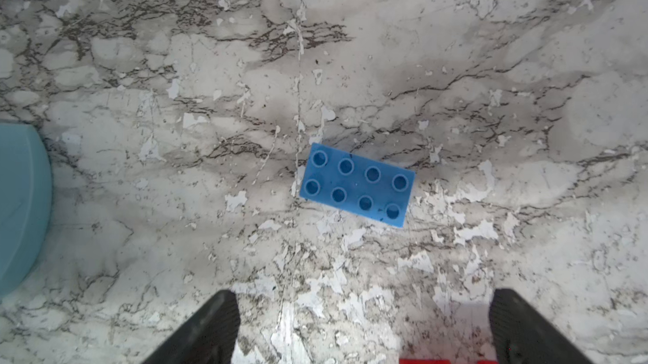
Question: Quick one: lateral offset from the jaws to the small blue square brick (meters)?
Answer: Right: 0.002 m

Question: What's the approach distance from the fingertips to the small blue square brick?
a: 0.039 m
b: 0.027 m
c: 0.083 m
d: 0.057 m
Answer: c

